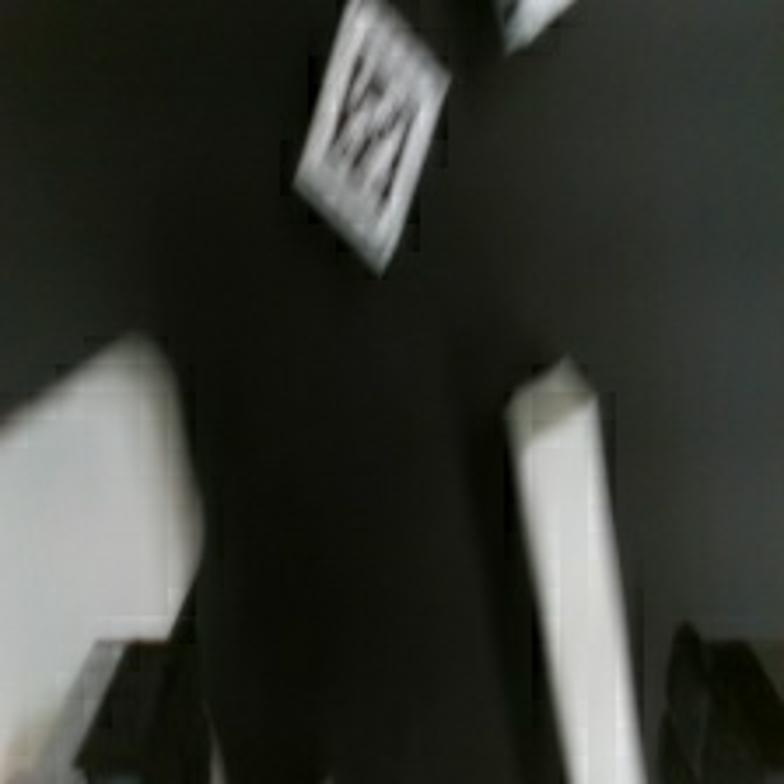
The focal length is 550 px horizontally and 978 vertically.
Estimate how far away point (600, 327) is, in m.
0.200
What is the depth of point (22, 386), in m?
0.199
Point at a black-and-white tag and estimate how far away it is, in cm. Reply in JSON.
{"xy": [383, 96], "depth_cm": 15.8}
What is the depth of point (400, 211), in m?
0.162
